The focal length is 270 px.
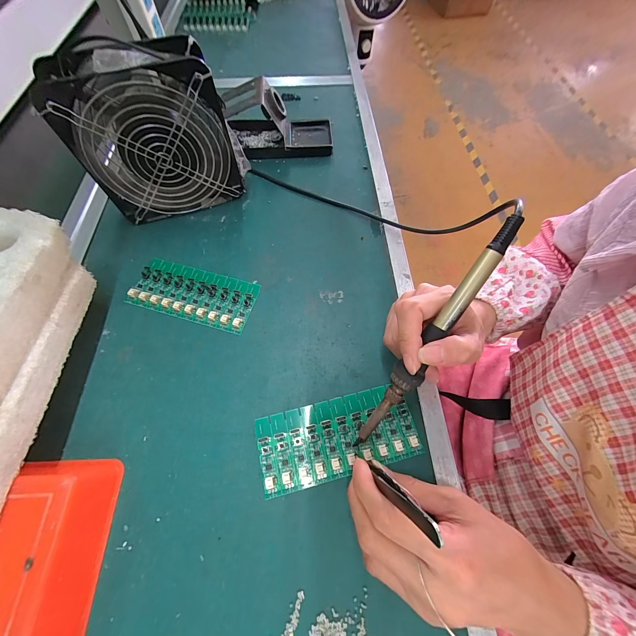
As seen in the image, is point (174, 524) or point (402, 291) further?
point (402, 291)

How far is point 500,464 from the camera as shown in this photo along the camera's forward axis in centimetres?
31.6

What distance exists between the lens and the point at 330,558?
205 mm

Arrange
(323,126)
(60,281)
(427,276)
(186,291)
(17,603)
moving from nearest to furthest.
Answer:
(17,603) < (60,281) < (186,291) < (323,126) < (427,276)

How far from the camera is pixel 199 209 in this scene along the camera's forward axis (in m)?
0.36

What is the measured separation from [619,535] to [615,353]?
125 millimetres

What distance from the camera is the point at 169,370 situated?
271mm

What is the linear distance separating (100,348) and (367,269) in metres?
0.30

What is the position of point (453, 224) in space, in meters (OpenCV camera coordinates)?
(0.731, -0.505, 1.486)

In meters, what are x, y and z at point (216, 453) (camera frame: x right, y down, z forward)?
(-0.089, 0.119, 0.240)

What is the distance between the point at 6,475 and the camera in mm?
189

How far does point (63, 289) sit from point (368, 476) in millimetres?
297

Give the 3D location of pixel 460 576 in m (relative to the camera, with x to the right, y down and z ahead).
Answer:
(0.074, 0.135, 0.144)

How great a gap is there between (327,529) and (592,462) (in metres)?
0.20

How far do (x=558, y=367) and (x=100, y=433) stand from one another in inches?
15.94

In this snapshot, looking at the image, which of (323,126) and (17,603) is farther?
(323,126)

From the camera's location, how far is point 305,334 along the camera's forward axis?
0.944 feet

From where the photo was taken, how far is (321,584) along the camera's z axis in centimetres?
20.1

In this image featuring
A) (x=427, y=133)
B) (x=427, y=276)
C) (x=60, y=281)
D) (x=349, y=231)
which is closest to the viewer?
(x=60, y=281)

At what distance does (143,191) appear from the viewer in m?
0.32

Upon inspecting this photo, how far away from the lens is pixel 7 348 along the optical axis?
0.20 metres

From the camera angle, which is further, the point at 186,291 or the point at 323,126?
the point at 323,126

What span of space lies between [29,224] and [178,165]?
147mm
